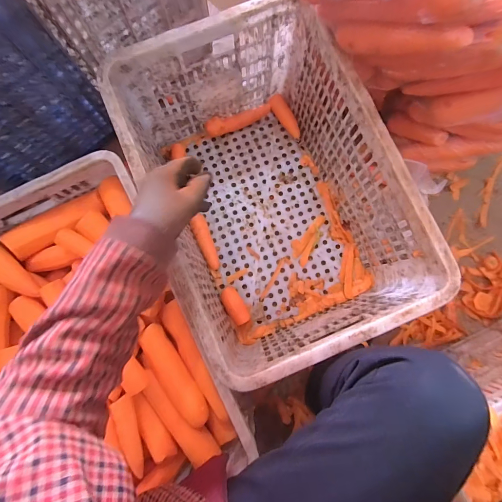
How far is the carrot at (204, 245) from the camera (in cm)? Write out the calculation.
Edges: (194, 216), (218, 270)
Actual size: about 12.6 cm
Size in the image = sqrt((218 - 194)^2 + (270 - 216)^2) = 59 px
Focal length: about 320 px
Depth = focal length * actual size / size in the image = 320 * 12.6 / 59 = 68.3 cm
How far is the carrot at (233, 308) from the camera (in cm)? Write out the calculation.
Edges: (224, 288), (246, 324)
Actual size: about 8.9 cm
Size in the image = sqrt((246 - 224)^2 + (324 - 288)^2) = 42 px
Depth = focal length * actual size / size in the image = 320 * 8.9 / 42 = 67.8 cm
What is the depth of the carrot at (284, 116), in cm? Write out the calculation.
Edges: (272, 96), (299, 139)
Actual size: about 11.4 cm
Size in the image = sqrt((299 - 272)^2 + (139 - 96)^2) = 51 px
Depth = focal length * actual size / size in the image = 320 * 11.4 / 51 = 71.5 cm
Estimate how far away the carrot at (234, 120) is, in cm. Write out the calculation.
Edges: (204, 129), (270, 111)
Actual size: about 15.3 cm
Size in the image = sqrt((270 - 204)^2 + (129 - 111)^2) = 68 px
Depth = focal length * actual size / size in the image = 320 * 15.3 / 68 = 72.0 cm
